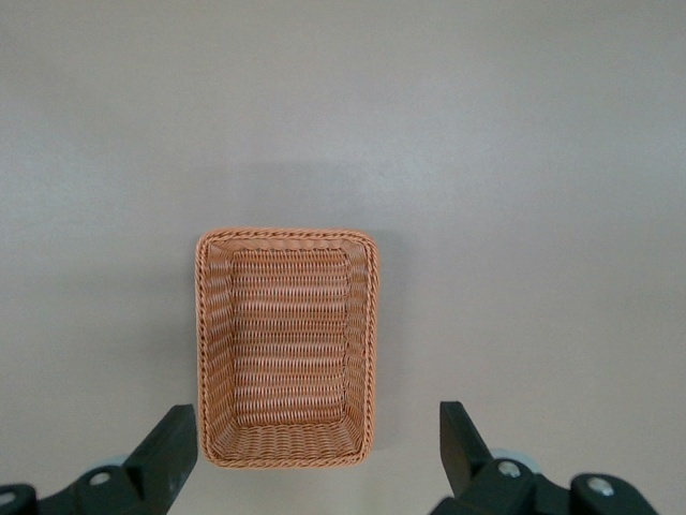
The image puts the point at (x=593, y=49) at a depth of 59.3 centimetres.
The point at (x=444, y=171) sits 60.9 centimetres from the camera.
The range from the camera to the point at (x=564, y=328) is 64.7 centimetres.
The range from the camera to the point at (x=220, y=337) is 59.6 centimetres.
